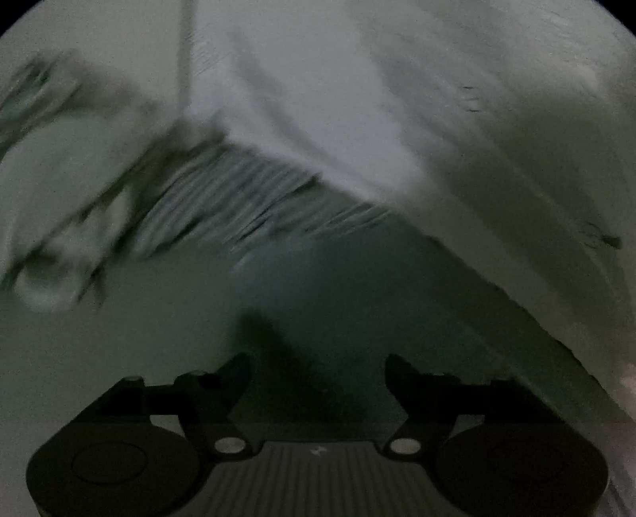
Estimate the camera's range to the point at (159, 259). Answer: roughly 22.4 cm
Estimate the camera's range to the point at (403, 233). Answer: roughly 32.7 cm
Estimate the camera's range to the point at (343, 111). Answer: roughly 30.9 cm
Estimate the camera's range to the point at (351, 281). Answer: roughly 25.7 cm
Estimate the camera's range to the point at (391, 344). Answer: roughly 22.2 cm
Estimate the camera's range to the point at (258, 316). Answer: roughly 21.2 cm
